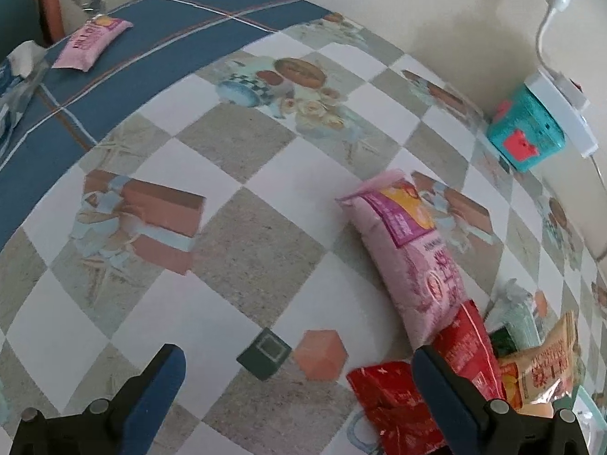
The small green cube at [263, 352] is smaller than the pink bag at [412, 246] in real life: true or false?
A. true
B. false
A.
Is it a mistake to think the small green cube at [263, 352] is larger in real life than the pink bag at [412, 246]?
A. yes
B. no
A.
